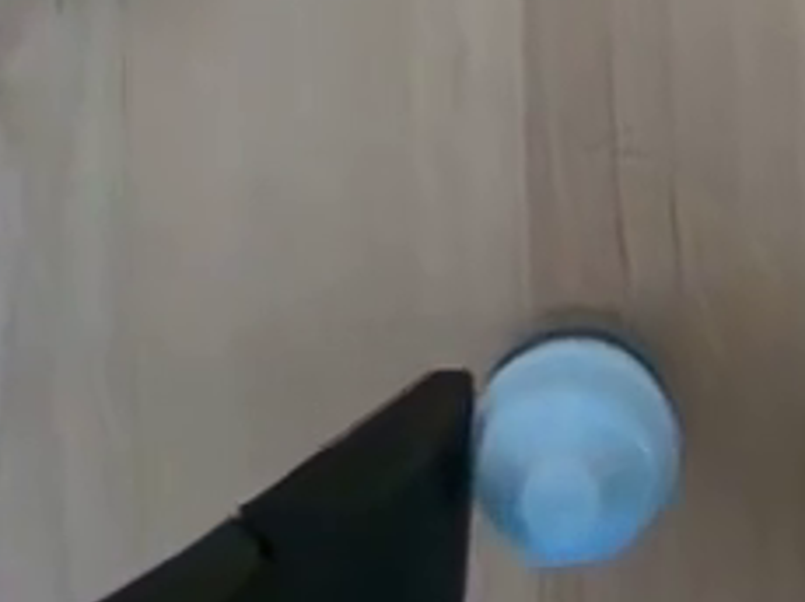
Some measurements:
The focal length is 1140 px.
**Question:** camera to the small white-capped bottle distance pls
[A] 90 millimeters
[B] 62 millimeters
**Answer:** A

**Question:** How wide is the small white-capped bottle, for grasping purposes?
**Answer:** 18 millimeters

